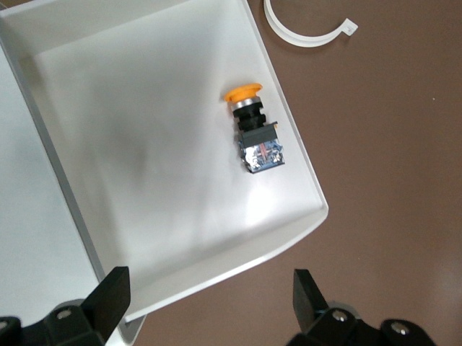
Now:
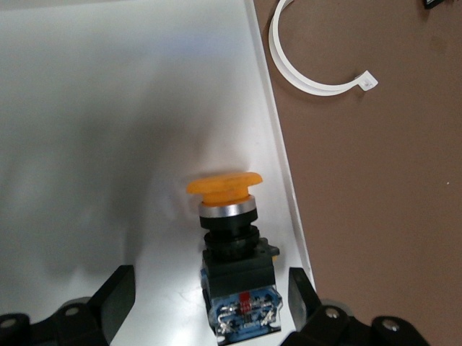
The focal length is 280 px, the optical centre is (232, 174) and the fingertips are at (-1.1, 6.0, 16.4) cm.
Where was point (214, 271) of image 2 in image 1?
[244, 134]
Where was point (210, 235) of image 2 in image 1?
[239, 120]
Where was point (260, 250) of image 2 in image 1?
[267, 124]
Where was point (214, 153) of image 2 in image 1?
[235, 80]
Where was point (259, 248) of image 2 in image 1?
[266, 123]
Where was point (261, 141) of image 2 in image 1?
[260, 71]
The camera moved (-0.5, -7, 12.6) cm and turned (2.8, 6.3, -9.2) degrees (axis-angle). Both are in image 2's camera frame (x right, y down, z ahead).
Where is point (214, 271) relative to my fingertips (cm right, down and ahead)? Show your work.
In image 1: (244, 134)
Lens distortion: small
Corrected for the turn = (244, 134) rotated by (-2.8, -6.3, 9.2) degrees = (218, 148)
Parallax in y = 148 − 271 = -123 px
Pixels from centre = 148 − 174 = -26 px
Depth = (focal length × move down − pixels from centre × move ahead) / parallax = (280 × (-7) − (-26) × 12.6) / (-123) = (-1960 − (-327.6)) / (-123) = -1632.4 / (-123) = 13.3 cm
Right of the camera = (x − centre x) × depth / focal length = (214 − 232) × 13.3 / 280 = -0.9 cm
Down from the camera = (y − centre y) × depth / focal length = (271 − 174) × 13.3 / 280 = 4.6 cm
From the fingertips = (right, down, depth) − fingertips = (-0.9, 4.6, 13.3) − (-1.1, 6.0, 16.4) = (0.2, -1.4, -3.1) cm
Between the fingers? maybe
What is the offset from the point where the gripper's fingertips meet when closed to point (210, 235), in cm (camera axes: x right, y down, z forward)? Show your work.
In image 1: (239, 120)
Lens distortion: small
Corrected for the turn = (239, 120) rotated by (-2.8, -6.3, 9.2) degrees = (216, 133)
Parallax in y = 133 − 235 = -102 px
Pixels from centre = 133 − 174 = -41 px
Depth = (focal length × move down − pixels from centre × move ahead) / parallax = (280 × (-7) − (-41) × 12.6) / (-102) = (-1960 − (-516.6)) / (-102) = -1443.4 / (-102) = 14.2 cm
Right of the camera = (x − centre x) × depth / focal length = (210 − 232) × 14.2 / 280 = -1.1 cm
Down from the camera = (y − centre y) × depth / focal length = (235 − 174) × 14.2 / 280 = 3.1 cm
From the fingertips = (right, down, depth) − fingertips = (-1.1, 3.1, 14.2) − (-1.1, 6.0, 16.4) = (0.0, -2.9, -2.2) cm
Between the fingers? no
